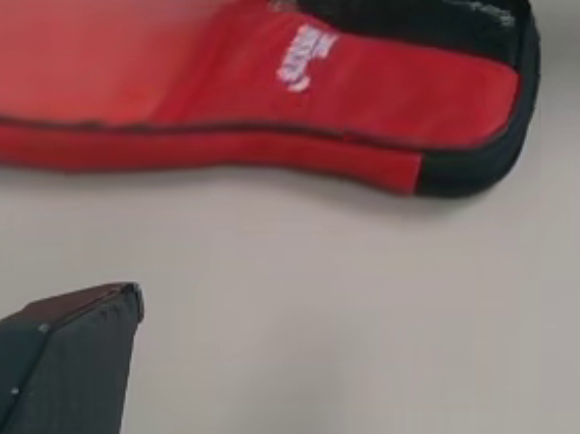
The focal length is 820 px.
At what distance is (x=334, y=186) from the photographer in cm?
27.4

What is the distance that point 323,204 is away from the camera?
268 millimetres

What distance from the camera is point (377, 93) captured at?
277mm

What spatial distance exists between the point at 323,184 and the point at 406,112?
3.7 centimetres

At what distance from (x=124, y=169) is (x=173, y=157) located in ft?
0.056

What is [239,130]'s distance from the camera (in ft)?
0.879

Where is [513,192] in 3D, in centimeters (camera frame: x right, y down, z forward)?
(7.7, -0.8, 27.3)

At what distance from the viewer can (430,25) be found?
30.7 cm

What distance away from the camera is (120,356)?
0.097m

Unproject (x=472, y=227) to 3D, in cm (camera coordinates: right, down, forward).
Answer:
(6.0, 0.3, 26.3)

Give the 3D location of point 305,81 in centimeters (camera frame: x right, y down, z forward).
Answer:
(0.6, -4.7, 28.2)

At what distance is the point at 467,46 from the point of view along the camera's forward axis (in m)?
0.298

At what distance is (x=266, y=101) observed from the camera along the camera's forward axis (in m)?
0.278

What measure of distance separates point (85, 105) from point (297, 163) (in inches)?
3.04

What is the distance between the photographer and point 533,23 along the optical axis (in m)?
0.309

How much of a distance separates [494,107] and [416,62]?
0.034 meters
